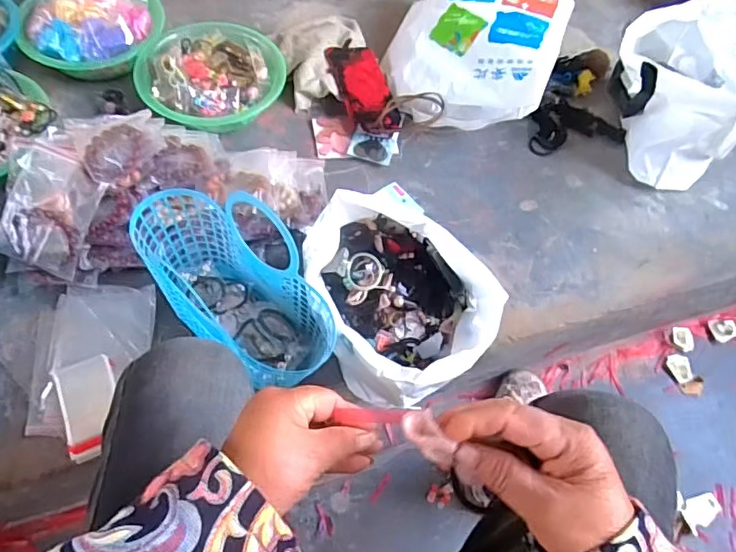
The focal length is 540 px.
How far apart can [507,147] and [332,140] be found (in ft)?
1.05

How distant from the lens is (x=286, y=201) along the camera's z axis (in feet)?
2.63

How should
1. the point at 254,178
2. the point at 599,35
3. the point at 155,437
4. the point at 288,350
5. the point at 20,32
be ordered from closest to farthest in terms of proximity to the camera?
the point at 155,437
the point at 288,350
the point at 254,178
the point at 20,32
the point at 599,35

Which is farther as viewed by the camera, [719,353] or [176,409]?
[719,353]

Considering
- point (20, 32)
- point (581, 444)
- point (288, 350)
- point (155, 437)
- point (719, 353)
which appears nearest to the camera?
point (581, 444)

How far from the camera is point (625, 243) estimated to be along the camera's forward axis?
35.07 inches

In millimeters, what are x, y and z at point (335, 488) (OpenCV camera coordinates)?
(-51, 334, 850)

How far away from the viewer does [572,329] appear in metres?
0.83

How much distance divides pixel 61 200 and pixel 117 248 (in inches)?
3.67

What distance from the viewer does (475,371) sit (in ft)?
2.91

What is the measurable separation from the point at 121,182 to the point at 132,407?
15.21 inches

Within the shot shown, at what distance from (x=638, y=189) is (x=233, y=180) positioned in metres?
0.70

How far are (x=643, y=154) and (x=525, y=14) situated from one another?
1.049 feet

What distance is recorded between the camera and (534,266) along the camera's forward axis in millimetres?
857

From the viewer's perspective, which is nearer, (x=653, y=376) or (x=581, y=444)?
(x=581, y=444)

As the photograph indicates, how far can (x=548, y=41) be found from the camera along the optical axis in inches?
35.63

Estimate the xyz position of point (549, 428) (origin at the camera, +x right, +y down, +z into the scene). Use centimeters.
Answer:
(9.8, 8.2, 29.1)

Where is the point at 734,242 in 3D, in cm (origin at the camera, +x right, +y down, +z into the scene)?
(63.3, -5.8, 93.3)

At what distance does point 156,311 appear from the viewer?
0.75 meters

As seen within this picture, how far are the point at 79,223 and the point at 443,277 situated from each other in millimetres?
501

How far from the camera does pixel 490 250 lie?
0.86 meters

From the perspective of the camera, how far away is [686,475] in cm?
92.4

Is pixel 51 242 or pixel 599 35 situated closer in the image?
pixel 51 242
